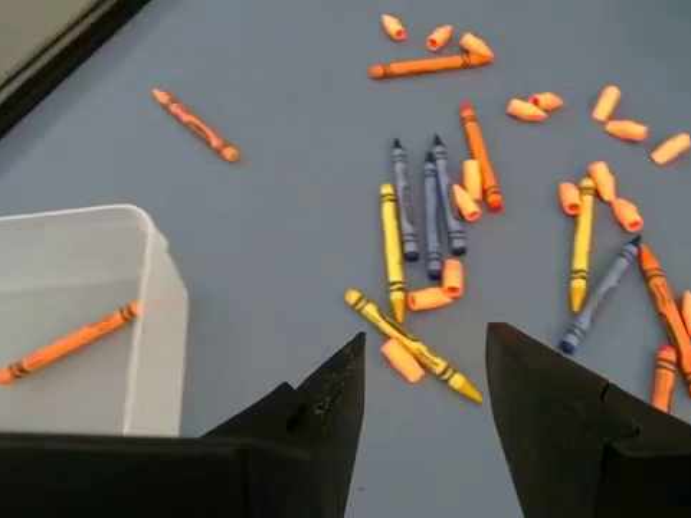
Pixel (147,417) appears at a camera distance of 20 centimetres.
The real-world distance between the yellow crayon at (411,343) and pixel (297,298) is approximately 7 centimetres.
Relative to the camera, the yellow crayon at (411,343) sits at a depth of 25 centimetres.
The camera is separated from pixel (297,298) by 27 centimetres.
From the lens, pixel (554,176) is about 30 centimetres away.
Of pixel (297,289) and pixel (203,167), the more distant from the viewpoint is pixel (203,167).
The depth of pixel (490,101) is 33 centimetres.
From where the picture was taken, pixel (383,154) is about 32 centimetres away.
